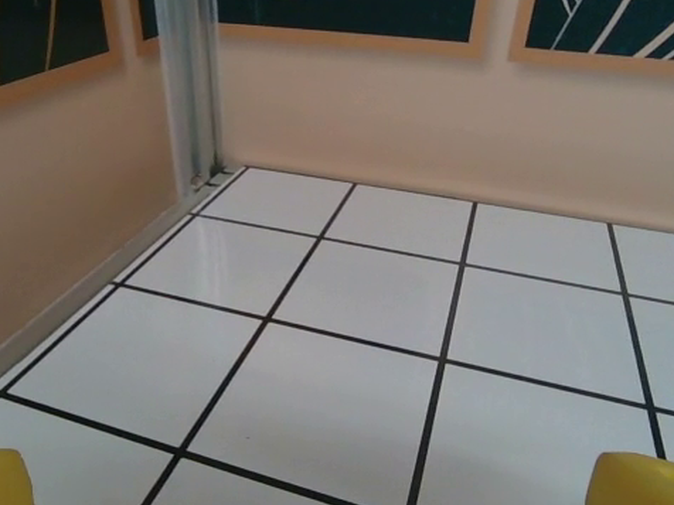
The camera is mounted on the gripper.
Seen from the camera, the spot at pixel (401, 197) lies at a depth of 18 in.
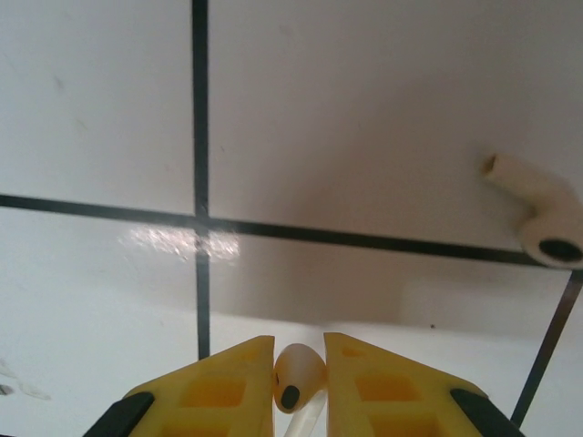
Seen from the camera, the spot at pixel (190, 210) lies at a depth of 4 in.
